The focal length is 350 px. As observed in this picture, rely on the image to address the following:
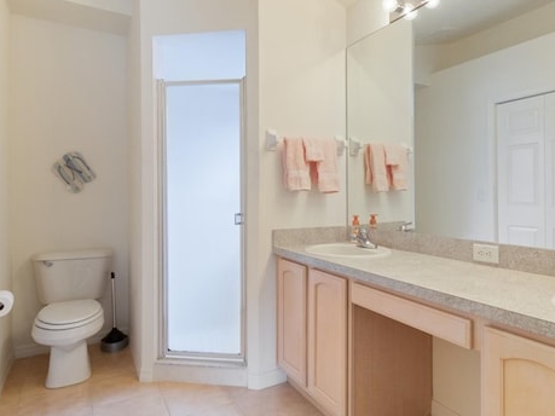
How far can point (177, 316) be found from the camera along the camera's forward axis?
2.47m

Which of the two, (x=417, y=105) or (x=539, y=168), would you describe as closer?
(x=539, y=168)

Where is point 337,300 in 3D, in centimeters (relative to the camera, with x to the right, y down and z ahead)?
(29, 43, 164)

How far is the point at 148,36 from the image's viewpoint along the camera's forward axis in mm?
2259

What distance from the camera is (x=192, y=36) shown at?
89.8 inches

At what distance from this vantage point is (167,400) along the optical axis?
6.81 feet

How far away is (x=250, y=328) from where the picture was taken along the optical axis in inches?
86.4

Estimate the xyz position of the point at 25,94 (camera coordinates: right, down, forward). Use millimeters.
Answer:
(-1832, -831, 2772)

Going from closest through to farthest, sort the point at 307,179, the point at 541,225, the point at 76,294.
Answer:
the point at 541,225, the point at 307,179, the point at 76,294

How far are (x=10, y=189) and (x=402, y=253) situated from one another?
2.74 m

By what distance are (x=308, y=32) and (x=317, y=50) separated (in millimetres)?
120

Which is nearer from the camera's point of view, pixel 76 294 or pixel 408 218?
pixel 408 218

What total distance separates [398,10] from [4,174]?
8.90 ft

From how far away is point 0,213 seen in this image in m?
2.37

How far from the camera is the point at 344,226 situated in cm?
238

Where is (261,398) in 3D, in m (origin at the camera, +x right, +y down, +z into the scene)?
(-0.08, 1.11, 2.07)

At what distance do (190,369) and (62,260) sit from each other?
122cm

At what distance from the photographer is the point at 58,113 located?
2.85m

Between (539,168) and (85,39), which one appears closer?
(539,168)

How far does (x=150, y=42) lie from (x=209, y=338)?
6.38 feet

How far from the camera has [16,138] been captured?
9.01ft

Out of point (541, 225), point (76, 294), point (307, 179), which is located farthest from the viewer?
point (76, 294)

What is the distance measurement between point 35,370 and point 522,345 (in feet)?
9.45
